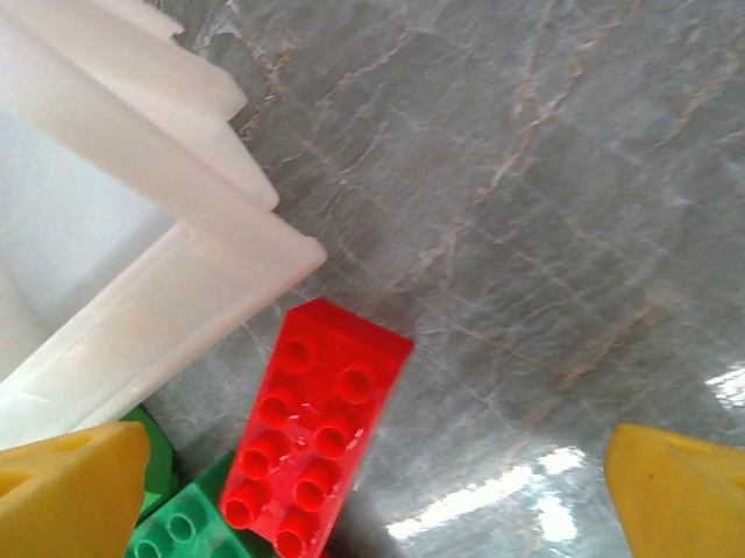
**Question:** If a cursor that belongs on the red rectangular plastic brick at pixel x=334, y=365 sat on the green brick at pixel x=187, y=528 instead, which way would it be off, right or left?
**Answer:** Left.

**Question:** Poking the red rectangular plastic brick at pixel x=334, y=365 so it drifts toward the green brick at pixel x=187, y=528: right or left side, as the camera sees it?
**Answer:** Right.

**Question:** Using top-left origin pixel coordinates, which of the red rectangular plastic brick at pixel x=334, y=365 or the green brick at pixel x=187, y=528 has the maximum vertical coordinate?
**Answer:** The green brick.

